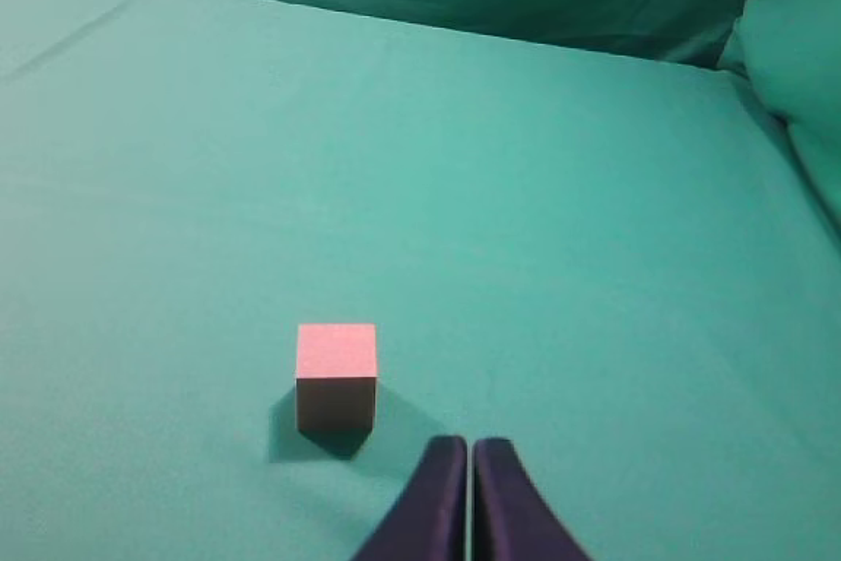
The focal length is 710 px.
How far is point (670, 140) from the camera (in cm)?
47.4
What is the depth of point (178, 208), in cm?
37.7
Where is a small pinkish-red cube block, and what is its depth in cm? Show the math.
Location: (336, 364)
Endpoints: (337, 325), (337, 430)
Size in the image = 430 − 325 = 105 px
True size ≈ 4.1 cm
Depth = focal length × true size / size in the image = 710 × 4.1 / 105 = 27.7 cm
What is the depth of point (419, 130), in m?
0.460
